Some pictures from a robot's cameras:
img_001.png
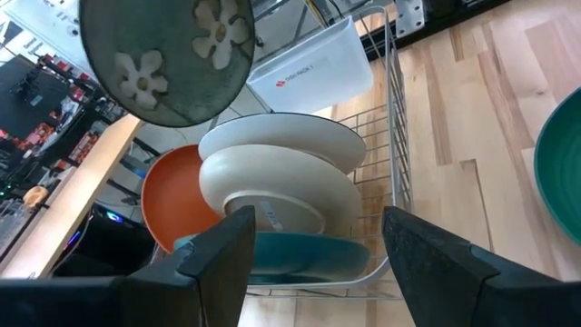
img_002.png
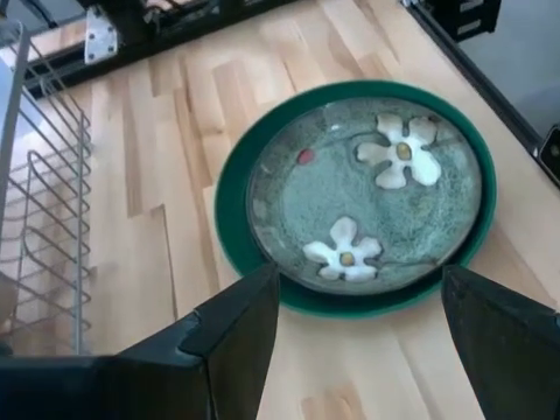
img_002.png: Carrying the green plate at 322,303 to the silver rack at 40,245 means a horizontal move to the left in the frame.
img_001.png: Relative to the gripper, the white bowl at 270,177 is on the left.
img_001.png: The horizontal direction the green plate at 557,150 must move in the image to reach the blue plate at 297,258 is left.
